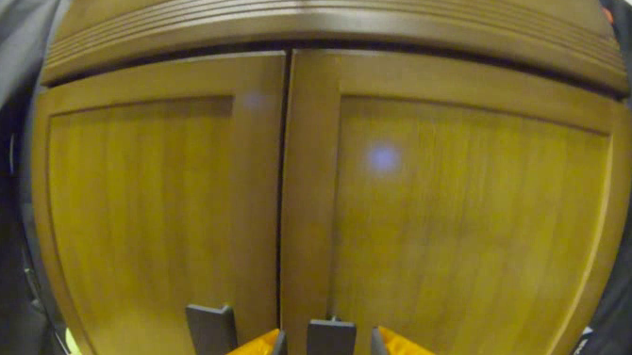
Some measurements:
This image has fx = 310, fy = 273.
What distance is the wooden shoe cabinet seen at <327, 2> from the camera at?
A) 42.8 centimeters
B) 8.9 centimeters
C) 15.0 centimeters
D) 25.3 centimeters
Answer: C
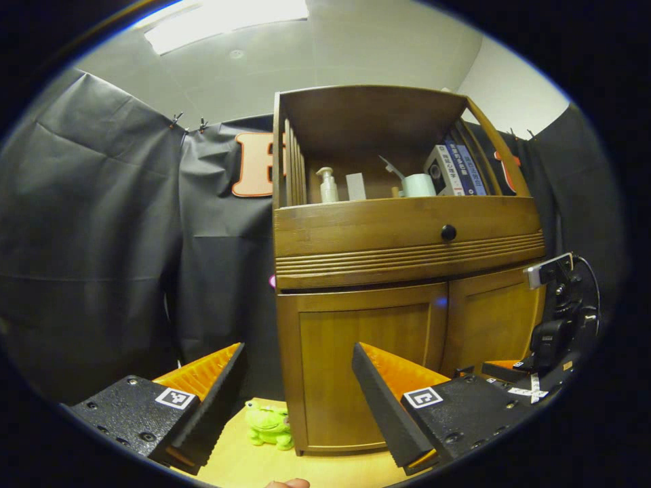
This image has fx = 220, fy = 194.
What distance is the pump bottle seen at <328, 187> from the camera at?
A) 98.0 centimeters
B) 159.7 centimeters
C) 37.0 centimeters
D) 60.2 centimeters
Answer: D
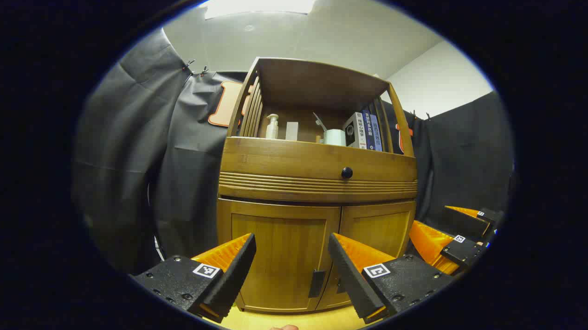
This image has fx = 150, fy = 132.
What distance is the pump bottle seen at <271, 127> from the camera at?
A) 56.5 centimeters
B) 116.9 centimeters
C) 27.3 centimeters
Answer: A
